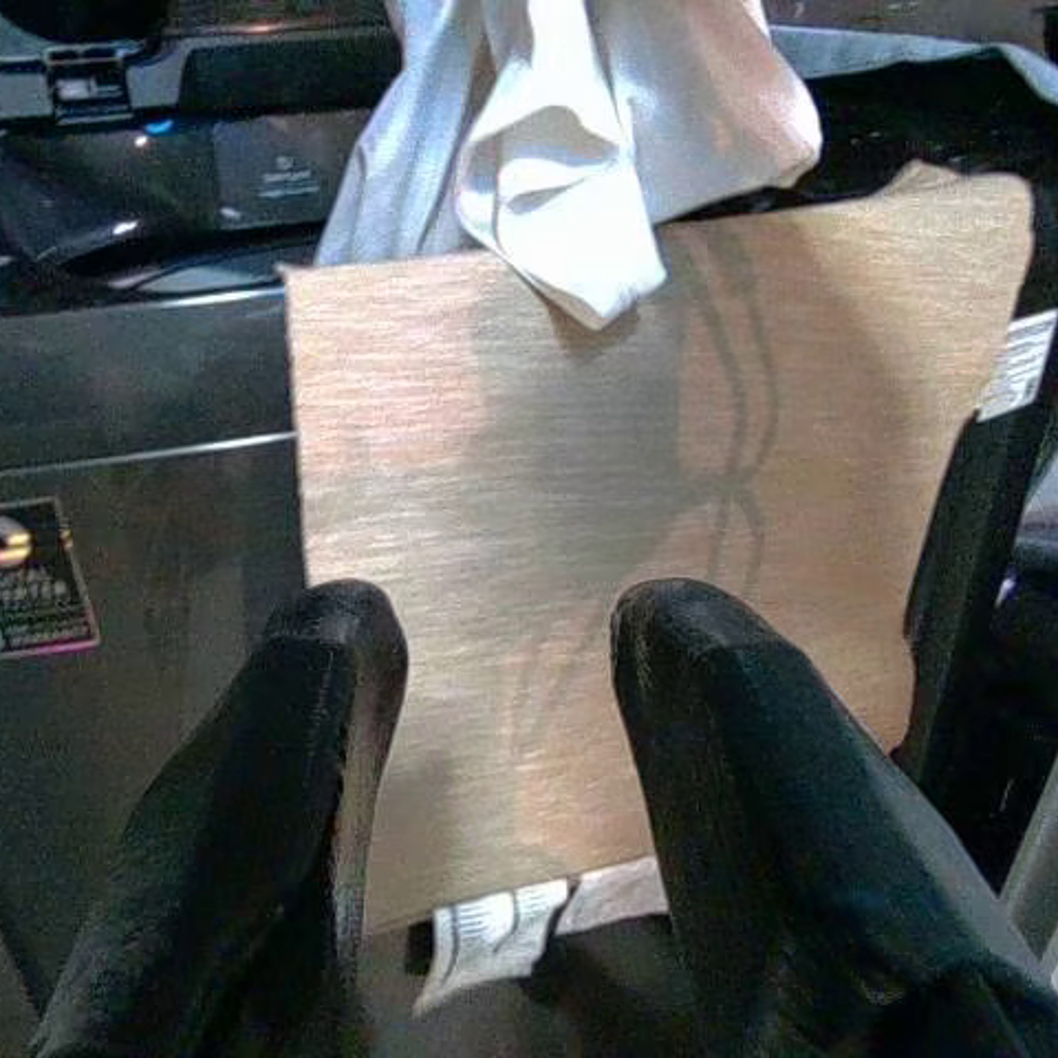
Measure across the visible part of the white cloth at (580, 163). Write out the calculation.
Real size: about 15.5 cm
Edge pixels: (349, 163), (810, 163)
Size in pixels = 810 - 349 = 461 px
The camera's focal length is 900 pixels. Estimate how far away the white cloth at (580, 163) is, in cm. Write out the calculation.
Depth = focal length * real size / size in pixels = 900 * 15.5 / 461 = 30.3 cm
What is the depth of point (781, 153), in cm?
28.0
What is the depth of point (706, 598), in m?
0.09
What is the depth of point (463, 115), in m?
0.31
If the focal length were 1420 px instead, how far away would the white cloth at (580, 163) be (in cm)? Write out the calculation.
Depth = focal length * real size / size in pixels = 1420 * 15.5 / 461 = 47.7 cm
